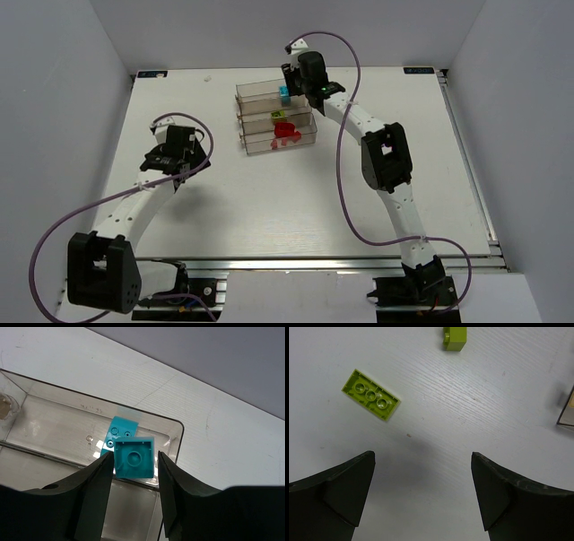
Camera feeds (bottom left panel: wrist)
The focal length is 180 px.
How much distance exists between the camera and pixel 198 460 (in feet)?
0.823

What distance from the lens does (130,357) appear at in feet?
0.921

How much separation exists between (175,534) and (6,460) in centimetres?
25.1

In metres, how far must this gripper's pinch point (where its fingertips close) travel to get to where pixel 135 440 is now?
0.015

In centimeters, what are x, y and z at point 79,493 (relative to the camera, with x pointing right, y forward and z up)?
(-2.6, 7.2, -2.4)

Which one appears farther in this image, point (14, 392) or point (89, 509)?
point (14, 392)

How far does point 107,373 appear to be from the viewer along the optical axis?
0.892 feet

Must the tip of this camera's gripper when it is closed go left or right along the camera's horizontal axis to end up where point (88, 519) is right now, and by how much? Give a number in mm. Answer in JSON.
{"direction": "left", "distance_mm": 20}

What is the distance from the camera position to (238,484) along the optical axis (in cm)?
24.7

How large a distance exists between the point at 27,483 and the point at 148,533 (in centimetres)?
17.1

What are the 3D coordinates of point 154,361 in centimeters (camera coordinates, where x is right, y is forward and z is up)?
(1.9, 28.2, 12.1)

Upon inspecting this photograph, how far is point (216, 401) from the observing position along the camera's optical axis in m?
0.274

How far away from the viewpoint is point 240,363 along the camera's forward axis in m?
0.224

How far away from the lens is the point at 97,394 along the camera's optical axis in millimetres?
263

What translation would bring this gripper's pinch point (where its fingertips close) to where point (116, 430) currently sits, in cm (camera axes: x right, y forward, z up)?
(-2.5, 5.9, 2.4)

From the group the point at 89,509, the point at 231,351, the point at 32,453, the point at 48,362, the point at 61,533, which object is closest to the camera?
the point at 61,533

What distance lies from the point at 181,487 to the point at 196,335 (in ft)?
0.690

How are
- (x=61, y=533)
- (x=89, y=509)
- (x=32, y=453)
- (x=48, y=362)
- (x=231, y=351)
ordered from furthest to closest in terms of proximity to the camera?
(x=48, y=362) > (x=32, y=453) > (x=231, y=351) > (x=89, y=509) > (x=61, y=533)

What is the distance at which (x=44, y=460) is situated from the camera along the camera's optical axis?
23.5cm

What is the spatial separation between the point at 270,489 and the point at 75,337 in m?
0.332

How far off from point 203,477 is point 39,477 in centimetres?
22.4

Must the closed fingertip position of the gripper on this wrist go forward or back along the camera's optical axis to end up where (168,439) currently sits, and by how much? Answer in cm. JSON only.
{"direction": "forward", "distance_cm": 10.3}

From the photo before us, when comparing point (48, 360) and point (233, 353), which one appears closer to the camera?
point (233, 353)

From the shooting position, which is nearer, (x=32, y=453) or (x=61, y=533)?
(x=61, y=533)

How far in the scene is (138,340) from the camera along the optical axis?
0.873 ft

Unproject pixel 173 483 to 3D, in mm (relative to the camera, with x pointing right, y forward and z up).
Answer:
(15, 83, -22)

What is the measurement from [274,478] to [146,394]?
0.747 ft
